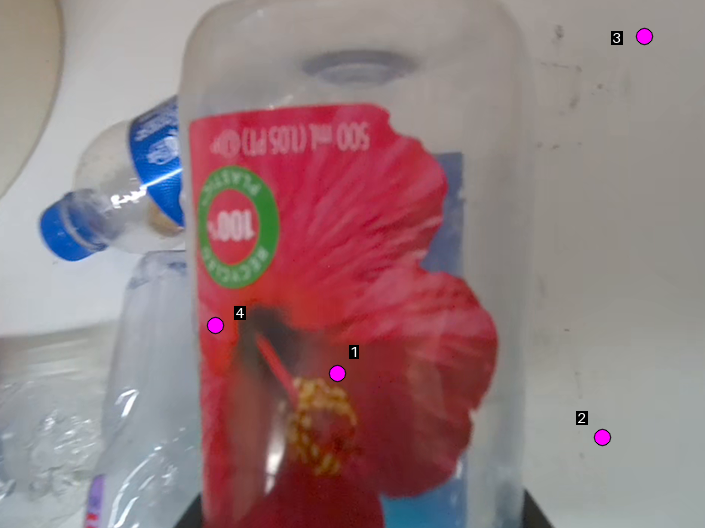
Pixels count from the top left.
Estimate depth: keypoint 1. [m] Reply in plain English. Keypoint 1 sits 0.071 meters from the camera.
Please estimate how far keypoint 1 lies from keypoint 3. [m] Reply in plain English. The actual distance between keypoint 1 and keypoint 3 is close to 0.233 meters.
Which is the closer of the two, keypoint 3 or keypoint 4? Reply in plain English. For keypoint 3 versus keypoint 4, closer to the camera is keypoint 4.
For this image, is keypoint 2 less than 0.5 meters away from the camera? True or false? True
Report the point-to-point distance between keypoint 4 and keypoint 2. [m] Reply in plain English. The actual distance between keypoint 4 and keypoint 2 is close to 0.183 meters.
